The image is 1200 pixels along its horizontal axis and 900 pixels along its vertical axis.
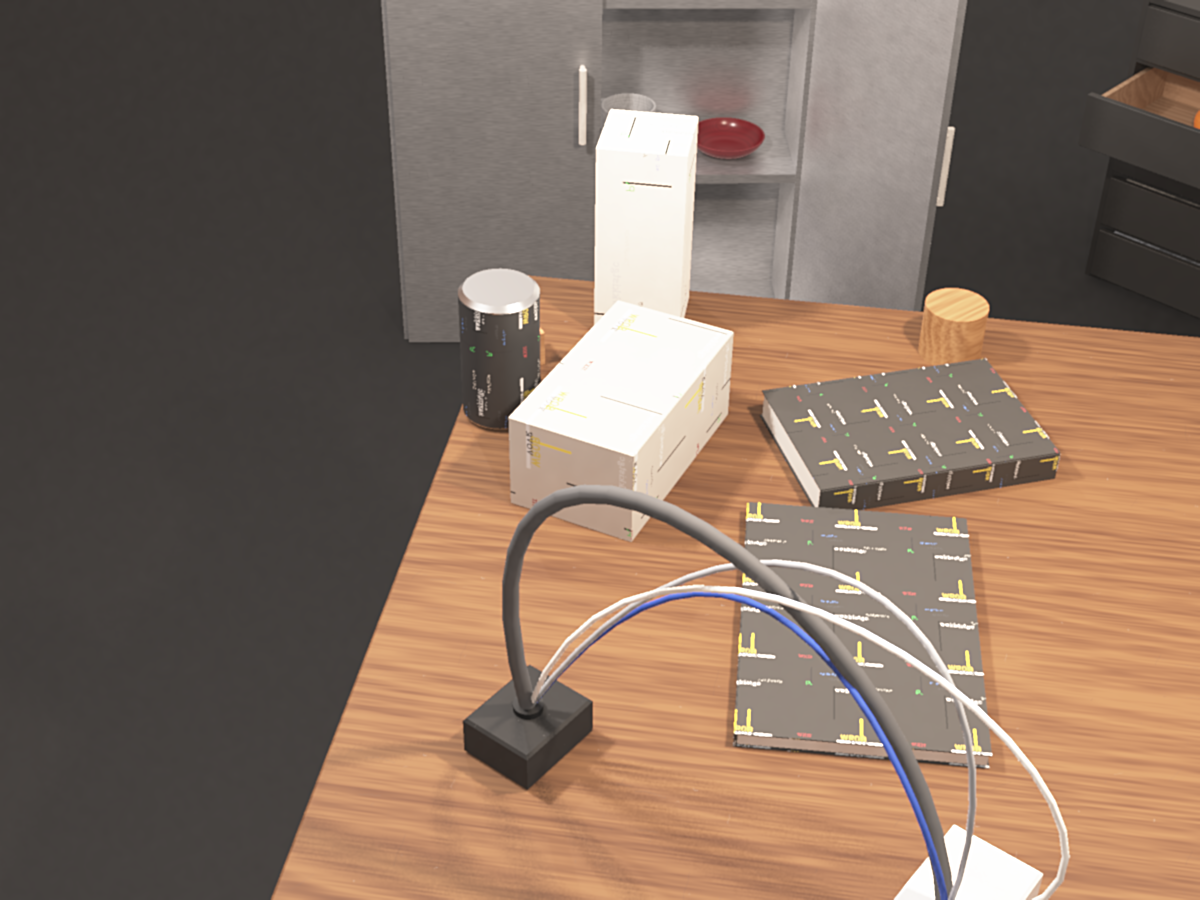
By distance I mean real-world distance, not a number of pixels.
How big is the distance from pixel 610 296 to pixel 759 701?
485 mm

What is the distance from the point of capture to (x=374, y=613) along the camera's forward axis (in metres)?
2.31

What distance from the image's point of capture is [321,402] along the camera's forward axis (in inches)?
106.62

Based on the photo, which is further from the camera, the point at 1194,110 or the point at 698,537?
the point at 1194,110

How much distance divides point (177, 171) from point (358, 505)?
3.788 feet

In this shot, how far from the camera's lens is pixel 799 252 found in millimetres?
2764

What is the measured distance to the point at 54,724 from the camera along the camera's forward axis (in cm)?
213.7

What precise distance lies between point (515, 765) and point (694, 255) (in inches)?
77.58

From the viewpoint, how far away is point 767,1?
2.52 m

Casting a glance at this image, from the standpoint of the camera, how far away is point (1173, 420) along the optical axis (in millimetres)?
1425

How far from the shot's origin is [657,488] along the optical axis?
1308mm

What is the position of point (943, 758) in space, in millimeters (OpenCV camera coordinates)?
(227, 204, 1109)

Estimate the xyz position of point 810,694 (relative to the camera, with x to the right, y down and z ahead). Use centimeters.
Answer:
(14.3, 16.6, 114.2)

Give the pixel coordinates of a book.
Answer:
(903, 572)

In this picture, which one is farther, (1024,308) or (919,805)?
(1024,308)

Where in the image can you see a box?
(644, 211)

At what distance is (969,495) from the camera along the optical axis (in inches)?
52.73

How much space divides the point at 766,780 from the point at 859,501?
0.30 m

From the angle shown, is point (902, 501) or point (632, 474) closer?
point (632, 474)
